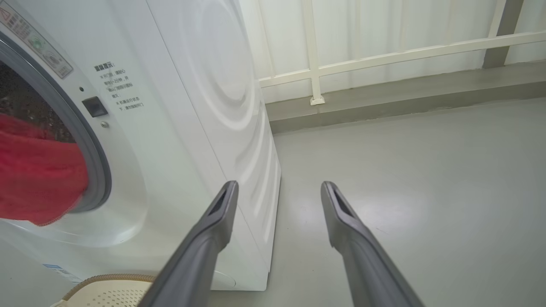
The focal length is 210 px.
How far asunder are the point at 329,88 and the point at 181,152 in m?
1.04

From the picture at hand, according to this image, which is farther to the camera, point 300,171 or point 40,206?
point 300,171

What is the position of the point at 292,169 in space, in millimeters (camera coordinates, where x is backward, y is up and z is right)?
(-813, -64, 79)

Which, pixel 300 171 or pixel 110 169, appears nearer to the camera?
pixel 110 169

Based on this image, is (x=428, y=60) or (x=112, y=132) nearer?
(x=112, y=132)

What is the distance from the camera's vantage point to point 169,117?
0.716 feet

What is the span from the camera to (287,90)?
3.656 ft

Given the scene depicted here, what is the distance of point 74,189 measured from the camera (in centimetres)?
30.3

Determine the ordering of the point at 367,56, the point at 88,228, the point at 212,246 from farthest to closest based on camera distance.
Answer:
the point at 367,56, the point at 88,228, the point at 212,246

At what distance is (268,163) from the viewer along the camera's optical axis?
603 mm

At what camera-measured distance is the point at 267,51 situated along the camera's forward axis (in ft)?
3.22

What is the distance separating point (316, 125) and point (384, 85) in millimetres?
430

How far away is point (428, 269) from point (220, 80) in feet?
1.83

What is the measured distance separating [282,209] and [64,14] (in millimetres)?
616

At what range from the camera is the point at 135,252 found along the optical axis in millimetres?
392

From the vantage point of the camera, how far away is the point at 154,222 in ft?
1.07

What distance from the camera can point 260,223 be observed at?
46.6 centimetres

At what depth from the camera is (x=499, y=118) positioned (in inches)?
29.70

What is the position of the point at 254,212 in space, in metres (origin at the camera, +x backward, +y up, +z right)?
(-0.435, -0.123, -0.036)

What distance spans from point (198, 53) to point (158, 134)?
0.429ft

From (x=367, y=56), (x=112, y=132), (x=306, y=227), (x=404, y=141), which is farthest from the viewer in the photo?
(x=367, y=56)

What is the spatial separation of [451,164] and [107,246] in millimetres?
928

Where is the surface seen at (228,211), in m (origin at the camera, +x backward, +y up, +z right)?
(-0.085, -0.024, -0.018)
